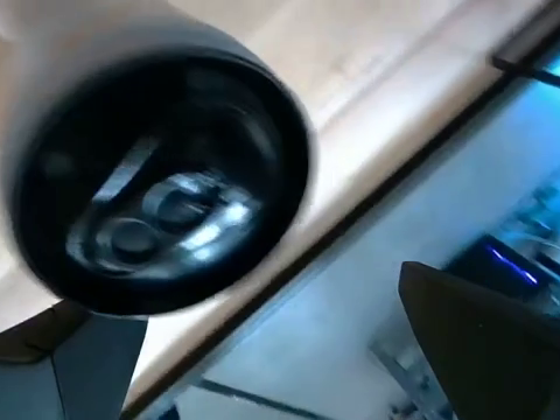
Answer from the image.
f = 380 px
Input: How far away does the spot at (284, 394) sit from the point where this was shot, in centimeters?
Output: 261 cm
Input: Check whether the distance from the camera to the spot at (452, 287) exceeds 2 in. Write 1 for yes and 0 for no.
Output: 1
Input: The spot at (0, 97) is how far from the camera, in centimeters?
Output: 17 cm
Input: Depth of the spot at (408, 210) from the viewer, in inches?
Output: 80 in
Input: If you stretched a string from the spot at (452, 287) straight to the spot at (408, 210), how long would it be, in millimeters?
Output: 2047 mm
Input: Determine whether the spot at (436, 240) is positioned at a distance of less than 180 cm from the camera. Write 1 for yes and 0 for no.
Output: 0
